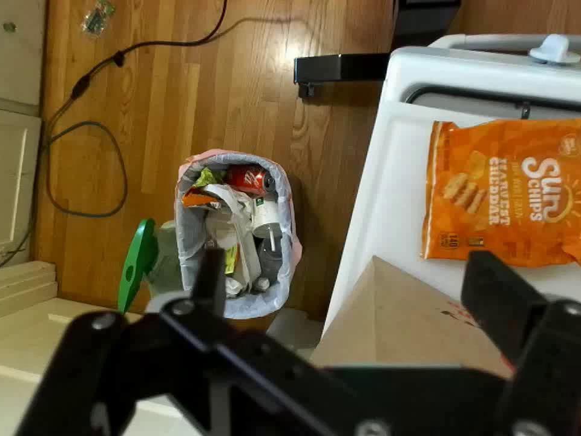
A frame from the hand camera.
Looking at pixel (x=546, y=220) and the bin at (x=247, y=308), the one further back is the bin at (x=247, y=308).
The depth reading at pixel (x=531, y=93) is 48.1 cm.
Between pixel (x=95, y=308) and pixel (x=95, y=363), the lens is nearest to pixel (x=95, y=363).
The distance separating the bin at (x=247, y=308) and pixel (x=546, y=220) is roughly 68.6 cm.
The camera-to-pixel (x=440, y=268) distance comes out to 46.8 cm.
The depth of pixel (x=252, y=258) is 105.6 cm.
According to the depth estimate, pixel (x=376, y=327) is 26.4 cm from the camera.
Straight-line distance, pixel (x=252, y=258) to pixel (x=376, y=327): 80.6 cm.
